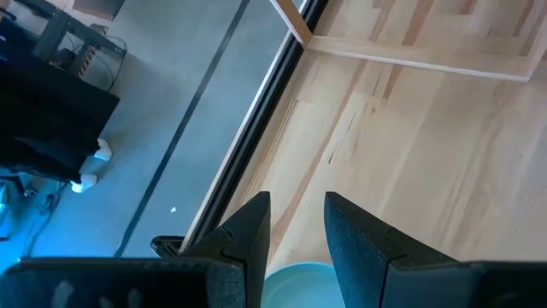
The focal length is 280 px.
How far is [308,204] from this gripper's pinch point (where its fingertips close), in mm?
218

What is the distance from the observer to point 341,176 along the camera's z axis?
0.313 meters

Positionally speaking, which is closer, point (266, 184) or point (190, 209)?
point (266, 184)

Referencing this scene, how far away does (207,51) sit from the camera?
192.1 centimetres

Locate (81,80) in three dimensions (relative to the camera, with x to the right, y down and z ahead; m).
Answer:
(-1.492, -0.579, 2.110)

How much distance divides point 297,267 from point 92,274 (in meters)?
0.280

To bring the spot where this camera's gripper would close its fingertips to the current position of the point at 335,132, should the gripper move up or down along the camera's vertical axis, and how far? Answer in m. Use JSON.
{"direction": "up", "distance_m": 0.048}

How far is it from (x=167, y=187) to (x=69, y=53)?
5.936ft

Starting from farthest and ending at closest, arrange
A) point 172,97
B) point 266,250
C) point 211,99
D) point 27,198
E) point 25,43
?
point 27,198, point 25,43, point 172,97, point 211,99, point 266,250

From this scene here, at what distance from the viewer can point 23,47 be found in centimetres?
224.3

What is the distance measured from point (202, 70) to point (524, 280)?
2015 mm

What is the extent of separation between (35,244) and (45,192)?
446 mm

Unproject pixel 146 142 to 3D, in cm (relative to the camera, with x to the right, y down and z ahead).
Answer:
(-91.5, -9.7, 196.0)

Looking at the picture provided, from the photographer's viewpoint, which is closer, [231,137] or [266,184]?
[266,184]

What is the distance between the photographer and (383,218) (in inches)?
10.97

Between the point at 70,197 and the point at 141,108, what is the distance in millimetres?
984

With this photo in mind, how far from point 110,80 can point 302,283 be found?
279.5 centimetres

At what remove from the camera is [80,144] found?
84.69 inches

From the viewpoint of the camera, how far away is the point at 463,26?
0.966ft

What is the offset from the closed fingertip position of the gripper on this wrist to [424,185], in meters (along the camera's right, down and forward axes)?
(0.136, 0.009, 0.159)

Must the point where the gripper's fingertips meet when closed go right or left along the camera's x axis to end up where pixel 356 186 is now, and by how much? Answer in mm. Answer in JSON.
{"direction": "right", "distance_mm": 79}

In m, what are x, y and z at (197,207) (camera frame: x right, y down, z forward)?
(-0.432, 0.286, 1.541)

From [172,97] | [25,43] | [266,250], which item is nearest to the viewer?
[266,250]

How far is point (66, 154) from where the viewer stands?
2.143 m

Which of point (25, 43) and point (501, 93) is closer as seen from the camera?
point (501, 93)

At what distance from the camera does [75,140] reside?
2.129 meters

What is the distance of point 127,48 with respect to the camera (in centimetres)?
255.1
